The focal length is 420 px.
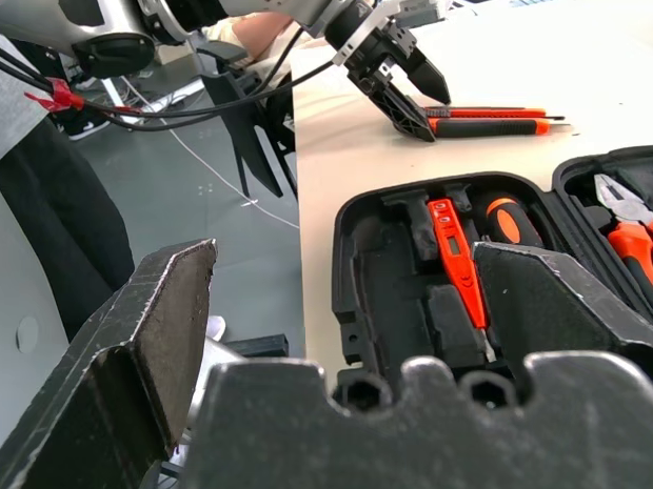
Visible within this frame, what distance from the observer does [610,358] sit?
5.2cm

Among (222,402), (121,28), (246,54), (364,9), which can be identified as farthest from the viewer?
(246,54)

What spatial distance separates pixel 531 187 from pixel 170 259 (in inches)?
10.47

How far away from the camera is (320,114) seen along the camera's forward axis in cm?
45.9

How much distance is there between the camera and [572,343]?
0.067m

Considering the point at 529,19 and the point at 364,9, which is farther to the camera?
the point at 529,19

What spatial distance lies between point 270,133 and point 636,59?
81.7cm

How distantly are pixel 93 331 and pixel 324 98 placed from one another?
0.464m

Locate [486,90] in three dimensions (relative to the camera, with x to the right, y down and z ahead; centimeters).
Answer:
(16.5, -16.0, 43.1)

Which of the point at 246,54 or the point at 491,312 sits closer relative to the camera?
the point at 491,312

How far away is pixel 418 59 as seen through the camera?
0.378 m

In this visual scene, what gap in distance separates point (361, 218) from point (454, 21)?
17.08 inches

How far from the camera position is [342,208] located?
29.5 cm

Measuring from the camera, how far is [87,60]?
1.001 ft

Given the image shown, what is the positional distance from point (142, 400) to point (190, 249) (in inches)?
1.26

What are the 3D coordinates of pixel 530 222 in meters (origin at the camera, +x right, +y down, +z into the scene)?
(0.129, -0.014, 0.266)

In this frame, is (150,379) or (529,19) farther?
(529,19)

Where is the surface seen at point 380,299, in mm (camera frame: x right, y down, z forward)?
(34, 34, 265)

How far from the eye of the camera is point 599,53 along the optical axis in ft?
1.473

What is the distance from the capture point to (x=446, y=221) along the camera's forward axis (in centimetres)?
27.9

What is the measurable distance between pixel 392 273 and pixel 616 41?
411mm

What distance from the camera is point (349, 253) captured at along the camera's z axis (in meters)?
0.271

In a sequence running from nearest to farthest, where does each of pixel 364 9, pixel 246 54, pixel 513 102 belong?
pixel 364 9 < pixel 513 102 < pixel 246 54
